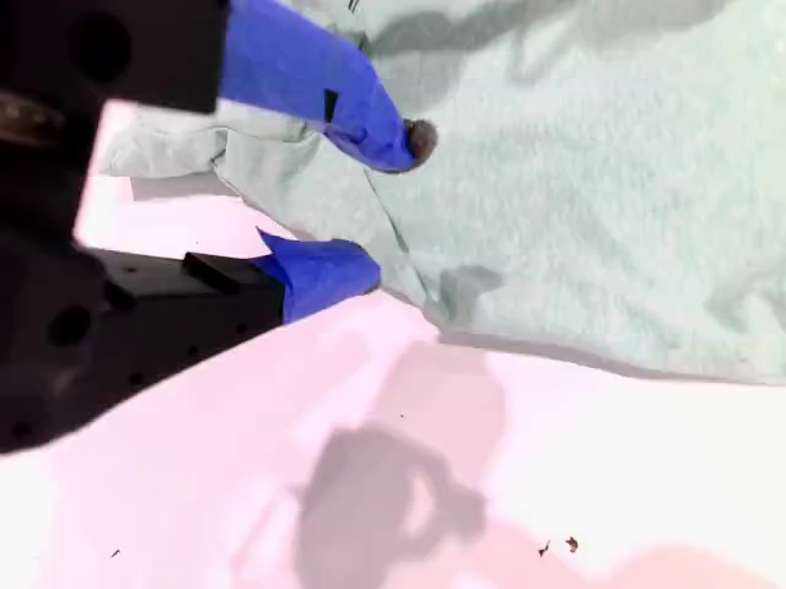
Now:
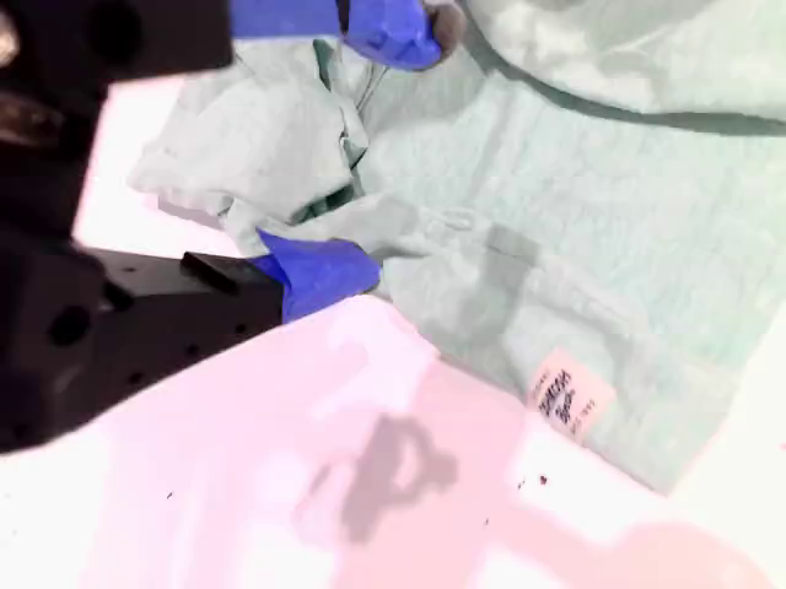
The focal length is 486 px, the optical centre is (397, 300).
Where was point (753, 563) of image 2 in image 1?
out of view
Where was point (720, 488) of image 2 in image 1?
out of view
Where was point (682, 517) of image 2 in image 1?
out of view
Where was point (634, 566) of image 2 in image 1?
out of view
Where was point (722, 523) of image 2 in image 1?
out of view
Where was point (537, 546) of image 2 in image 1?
out of view
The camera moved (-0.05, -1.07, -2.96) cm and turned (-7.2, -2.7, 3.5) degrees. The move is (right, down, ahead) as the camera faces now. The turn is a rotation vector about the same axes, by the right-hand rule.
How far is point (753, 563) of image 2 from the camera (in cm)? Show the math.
Match in image 1: out of view, so can't triangulate
Estimated depth ≈ 10.5 cm
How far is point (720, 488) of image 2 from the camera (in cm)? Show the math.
Match in image 1: out of view, so can't triangulate
Estimated depth ≈ 10.8 cm
